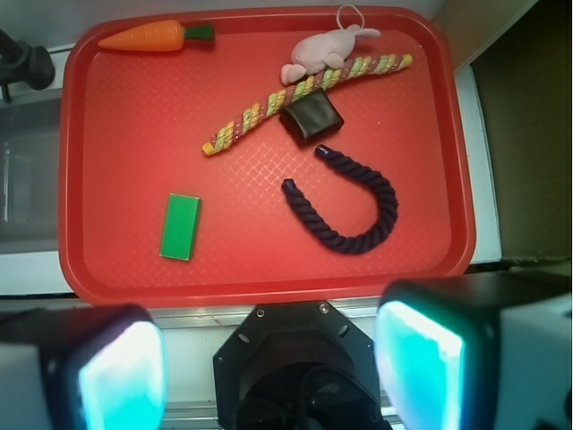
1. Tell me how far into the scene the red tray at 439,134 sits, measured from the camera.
12.1 inches
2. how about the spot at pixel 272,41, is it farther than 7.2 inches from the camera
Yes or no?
yes
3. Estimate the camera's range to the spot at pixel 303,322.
10.5 inches
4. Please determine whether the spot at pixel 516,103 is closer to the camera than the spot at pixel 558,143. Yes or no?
no
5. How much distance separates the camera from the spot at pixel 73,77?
11.6 inches
